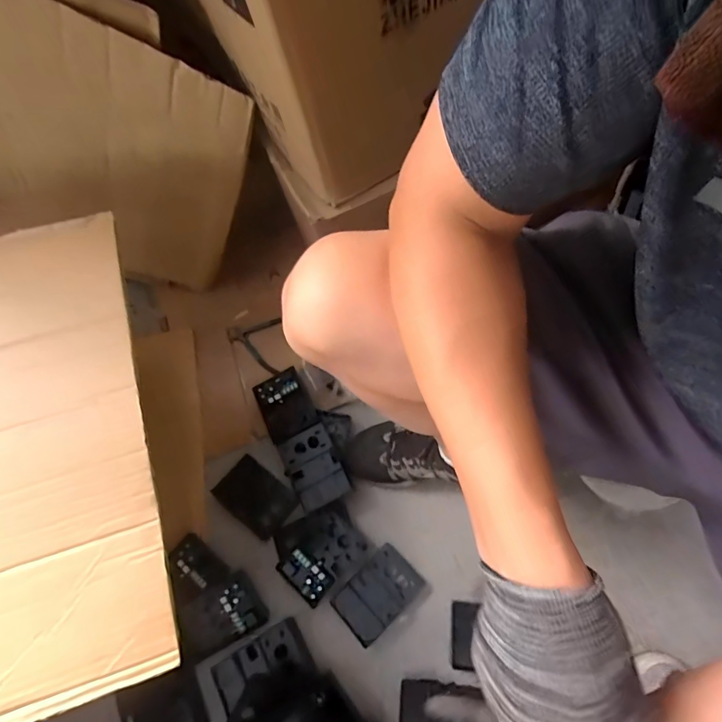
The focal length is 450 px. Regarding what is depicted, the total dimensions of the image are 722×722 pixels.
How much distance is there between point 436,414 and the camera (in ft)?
0.89

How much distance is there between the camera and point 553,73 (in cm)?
19.7

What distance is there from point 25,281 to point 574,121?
2.035 feet

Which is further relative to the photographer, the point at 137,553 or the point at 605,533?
the point at 605,533

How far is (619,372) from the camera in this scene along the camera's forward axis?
1.215 feet

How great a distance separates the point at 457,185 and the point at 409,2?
0.29 metres

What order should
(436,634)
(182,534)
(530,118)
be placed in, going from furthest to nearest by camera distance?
(182,534) > (436,634) > (530,118)

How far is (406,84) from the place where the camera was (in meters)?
0.50

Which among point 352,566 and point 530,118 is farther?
point 352,566

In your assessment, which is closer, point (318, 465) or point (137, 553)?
point (137, 553)

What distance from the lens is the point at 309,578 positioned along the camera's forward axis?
66.6 cm

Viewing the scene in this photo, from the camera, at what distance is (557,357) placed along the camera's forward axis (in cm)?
37.4

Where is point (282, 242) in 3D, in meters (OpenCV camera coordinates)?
(-0.158, -0.239, 0.922)

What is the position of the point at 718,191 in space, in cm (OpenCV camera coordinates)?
(17.6, -8.3, 21.5)

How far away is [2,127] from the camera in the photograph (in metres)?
0.63

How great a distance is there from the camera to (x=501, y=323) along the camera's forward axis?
0.27 metres

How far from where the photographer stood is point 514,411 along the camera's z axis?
0.26m

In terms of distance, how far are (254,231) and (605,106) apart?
776mm

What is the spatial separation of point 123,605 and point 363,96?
56.9 centimetres

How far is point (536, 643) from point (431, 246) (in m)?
0.23

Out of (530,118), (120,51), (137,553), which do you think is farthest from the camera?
(120,51)

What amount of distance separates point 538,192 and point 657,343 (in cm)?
13.6

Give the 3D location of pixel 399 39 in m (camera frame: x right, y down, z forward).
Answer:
(0.040, -0.323, 0.457)
